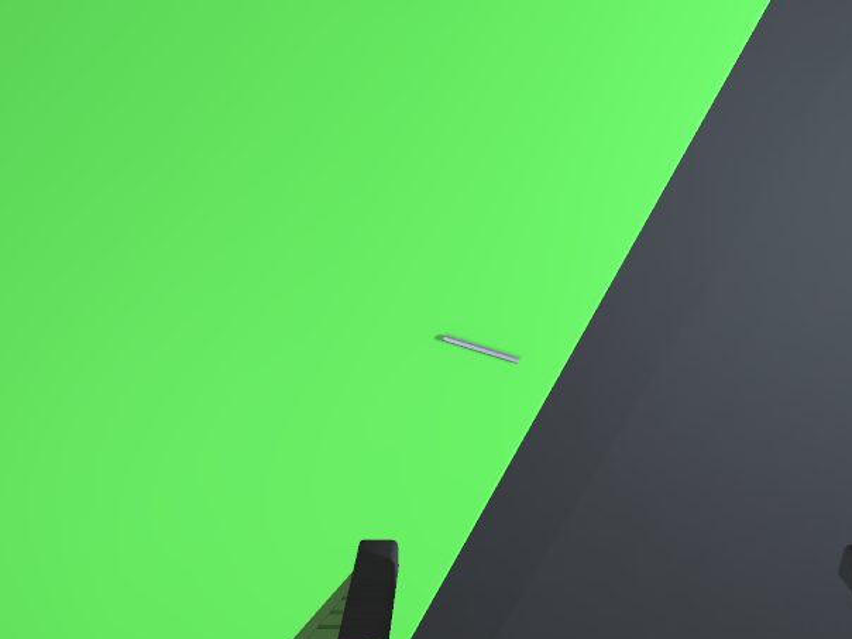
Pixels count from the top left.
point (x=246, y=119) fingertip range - 311 millimetres
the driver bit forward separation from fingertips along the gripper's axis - 236 millimetres
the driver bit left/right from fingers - Left 21 millimetres
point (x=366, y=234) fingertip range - 266 millimetres
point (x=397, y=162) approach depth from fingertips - 257 millimetres
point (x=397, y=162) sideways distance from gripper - Left 69 millimetres
